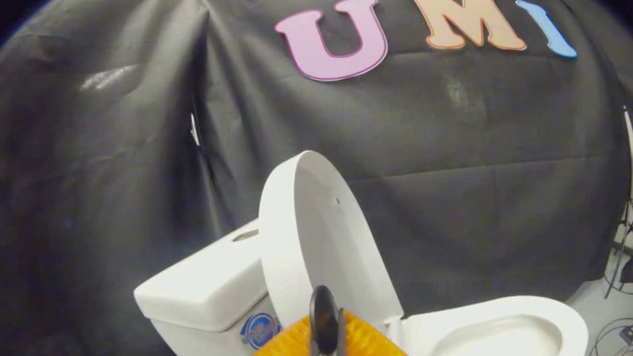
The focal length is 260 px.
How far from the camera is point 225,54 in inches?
27.86

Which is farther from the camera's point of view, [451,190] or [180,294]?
[451,190]

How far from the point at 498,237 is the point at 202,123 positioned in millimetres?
936

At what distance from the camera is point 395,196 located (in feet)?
2.240

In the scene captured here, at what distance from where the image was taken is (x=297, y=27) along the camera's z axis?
0.671 m

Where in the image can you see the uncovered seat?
(503, 325)

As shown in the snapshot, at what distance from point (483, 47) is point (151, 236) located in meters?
1.033

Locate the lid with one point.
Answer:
(309, 239)

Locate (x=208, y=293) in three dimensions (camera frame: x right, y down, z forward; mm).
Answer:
(-83, 95, 163)

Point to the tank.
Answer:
(204, 289)

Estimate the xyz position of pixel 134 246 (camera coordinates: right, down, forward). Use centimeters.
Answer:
(-40.3, 15.0, 44.7)

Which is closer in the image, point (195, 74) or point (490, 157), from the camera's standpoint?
point (490, 157)

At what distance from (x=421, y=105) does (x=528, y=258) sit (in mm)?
620

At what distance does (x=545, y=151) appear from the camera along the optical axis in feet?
1.747

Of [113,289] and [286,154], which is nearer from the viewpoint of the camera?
[113,289]

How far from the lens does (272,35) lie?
70.0 centimetres

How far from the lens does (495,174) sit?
594 millimetres

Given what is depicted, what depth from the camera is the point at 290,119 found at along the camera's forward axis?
72.8 cm

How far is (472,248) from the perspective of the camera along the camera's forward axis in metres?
0.627

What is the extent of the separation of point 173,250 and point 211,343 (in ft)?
1.375
